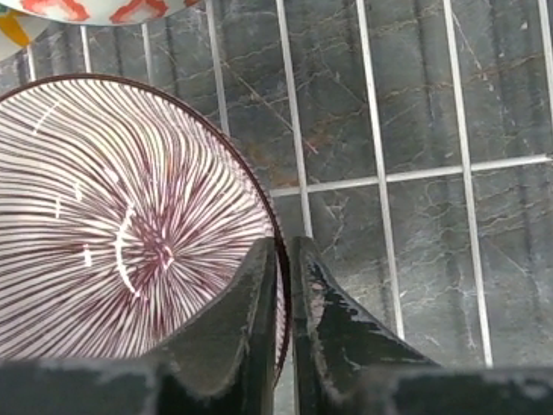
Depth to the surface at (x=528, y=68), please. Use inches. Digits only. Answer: 8.2
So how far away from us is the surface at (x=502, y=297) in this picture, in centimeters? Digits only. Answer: 22.3
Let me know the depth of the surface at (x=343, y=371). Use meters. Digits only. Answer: 0.072
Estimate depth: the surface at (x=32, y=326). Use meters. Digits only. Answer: 0.188
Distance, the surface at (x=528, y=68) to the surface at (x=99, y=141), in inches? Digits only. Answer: 6.0
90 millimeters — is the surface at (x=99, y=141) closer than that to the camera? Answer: no
